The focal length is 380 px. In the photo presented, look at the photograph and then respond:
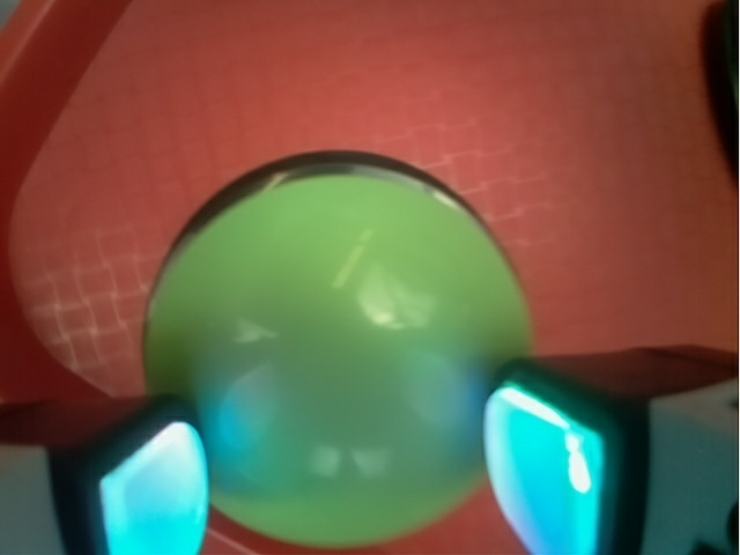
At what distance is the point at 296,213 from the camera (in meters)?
0.062

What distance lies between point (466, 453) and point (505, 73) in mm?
89

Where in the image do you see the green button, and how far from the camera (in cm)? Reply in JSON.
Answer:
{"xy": [335, 335], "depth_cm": 6.4}

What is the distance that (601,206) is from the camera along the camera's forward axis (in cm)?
9.9

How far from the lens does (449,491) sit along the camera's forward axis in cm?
6.9

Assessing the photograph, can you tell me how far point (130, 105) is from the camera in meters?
0.088

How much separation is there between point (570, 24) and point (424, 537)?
14.7cm

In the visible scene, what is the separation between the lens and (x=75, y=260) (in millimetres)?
91

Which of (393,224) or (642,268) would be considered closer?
(393,224)

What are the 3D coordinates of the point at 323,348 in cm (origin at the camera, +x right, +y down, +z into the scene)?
(-0.5, 1.1, 6.4)

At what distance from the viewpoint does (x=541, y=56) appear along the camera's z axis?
9.3cm

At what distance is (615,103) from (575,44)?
19 millimetres

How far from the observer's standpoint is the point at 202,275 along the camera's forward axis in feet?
0.205

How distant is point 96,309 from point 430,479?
0.287 ft

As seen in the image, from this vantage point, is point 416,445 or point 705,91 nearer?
point 416,445

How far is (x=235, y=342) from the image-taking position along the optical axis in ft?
0.210

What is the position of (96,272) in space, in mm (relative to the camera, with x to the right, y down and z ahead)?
(-63, -3, 92)
